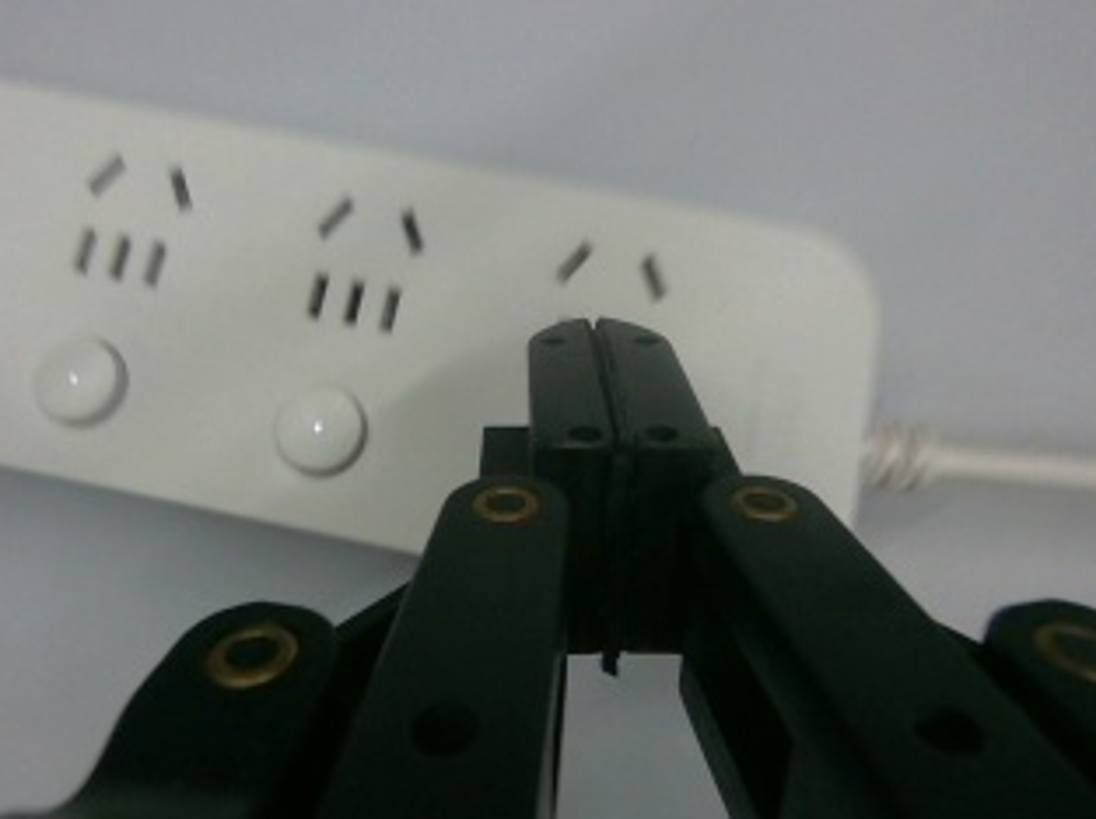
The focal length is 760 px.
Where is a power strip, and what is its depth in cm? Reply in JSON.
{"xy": [176, 306], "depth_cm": 13.1}
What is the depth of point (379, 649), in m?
0.07
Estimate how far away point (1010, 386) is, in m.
0.16
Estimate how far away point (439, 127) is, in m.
0.17
